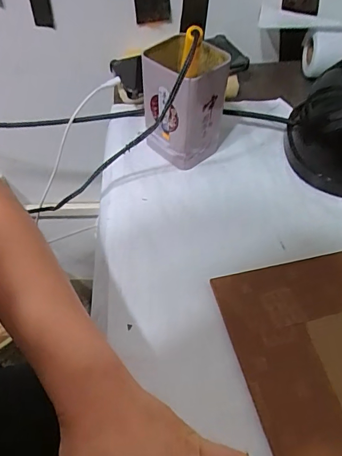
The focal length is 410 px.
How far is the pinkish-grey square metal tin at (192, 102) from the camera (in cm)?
43.8
